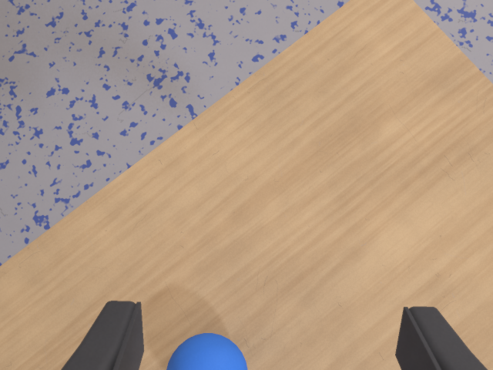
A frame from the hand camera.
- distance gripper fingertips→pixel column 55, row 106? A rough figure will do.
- Around 23 cm to pixel column 55, row 106.
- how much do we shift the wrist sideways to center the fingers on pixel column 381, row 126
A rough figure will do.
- About 8 cm to the right.
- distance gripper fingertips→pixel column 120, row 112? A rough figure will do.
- Around 20 cm to pixel column 120, row 112.
